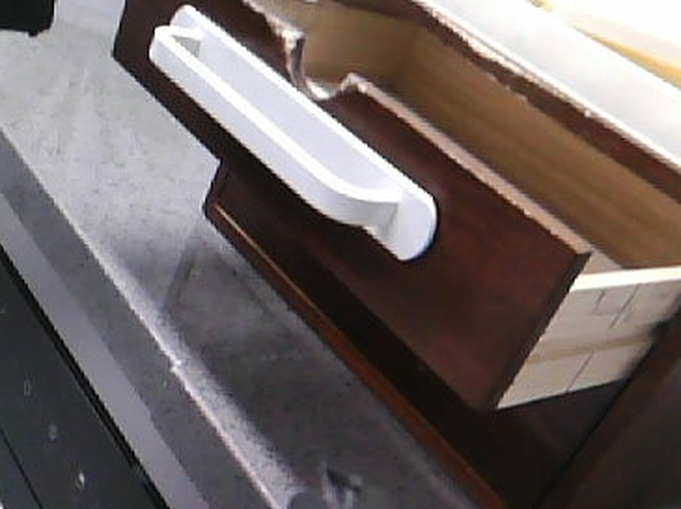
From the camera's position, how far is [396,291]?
1.255ft

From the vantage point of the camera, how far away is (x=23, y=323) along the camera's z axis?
2.119 ft

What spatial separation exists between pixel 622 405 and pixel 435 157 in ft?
0.523

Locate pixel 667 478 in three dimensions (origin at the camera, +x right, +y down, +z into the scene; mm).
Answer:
(196, 134, 543)

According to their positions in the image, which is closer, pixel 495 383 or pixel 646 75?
pixel 495 383

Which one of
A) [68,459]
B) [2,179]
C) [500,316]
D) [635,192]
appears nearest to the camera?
[500,316]

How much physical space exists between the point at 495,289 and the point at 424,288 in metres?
0.035

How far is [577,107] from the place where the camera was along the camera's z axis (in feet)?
1.510

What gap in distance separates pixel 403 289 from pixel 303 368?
18.3 cm

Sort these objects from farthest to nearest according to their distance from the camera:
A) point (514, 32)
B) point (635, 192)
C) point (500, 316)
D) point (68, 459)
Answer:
point (68, 459)
point (635, 192)
point (514, 32)
point (500, 316)

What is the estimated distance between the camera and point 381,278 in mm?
389

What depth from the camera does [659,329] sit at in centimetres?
41.4

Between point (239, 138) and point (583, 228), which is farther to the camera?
point (583, 228)

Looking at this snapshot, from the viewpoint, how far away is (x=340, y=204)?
361 millimetres

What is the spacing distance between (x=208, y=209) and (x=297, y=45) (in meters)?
0.257

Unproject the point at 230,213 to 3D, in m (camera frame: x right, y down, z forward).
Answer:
(-0.079, -0.029, 0.658)

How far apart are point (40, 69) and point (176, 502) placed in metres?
0.442

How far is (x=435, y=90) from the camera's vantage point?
649 mm

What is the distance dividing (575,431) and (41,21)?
316mm

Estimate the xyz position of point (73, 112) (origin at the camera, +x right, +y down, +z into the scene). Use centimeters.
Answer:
(-21.0, -11.1, 73.1)

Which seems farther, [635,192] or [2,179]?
[2,179]

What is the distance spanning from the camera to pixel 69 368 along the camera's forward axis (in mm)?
583

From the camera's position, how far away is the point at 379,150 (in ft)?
1.276
